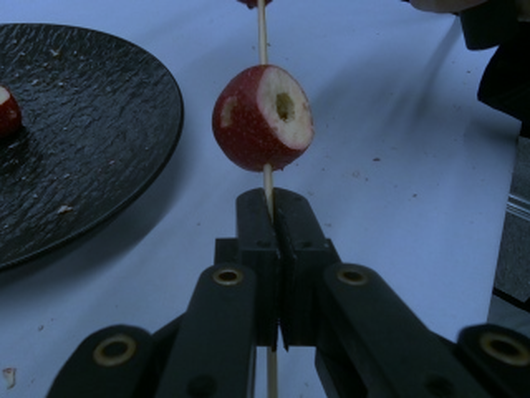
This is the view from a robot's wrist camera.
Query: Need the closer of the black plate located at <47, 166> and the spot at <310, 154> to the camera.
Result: Weighing the black plate located at <47, 166> against the spot at <310, 154> for camera distance, the nearer is the black plate located at <47, 166>.
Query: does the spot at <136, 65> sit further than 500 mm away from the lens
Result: No.
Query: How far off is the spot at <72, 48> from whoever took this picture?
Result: The range from the camera to the spot at <72, 48> is 237 mm.
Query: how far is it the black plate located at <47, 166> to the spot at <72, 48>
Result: The straight-line distance between the black plate located at <47, 166> and the spot at <72, 48> is 109 mm.
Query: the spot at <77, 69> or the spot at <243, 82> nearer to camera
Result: In the depth comparison of the spot at <77, 69> and the spot at <243, 82>, the closer one is the spot at <243, 82>.
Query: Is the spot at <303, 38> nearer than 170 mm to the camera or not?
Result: No.
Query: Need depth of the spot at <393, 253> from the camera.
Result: The z-distance from the camera to the spot at <393, 253> is 184 mm.
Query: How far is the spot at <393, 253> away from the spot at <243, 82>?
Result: distance from the spot at <393, 253> to the spot at <243, 82> is roughly 132 mm
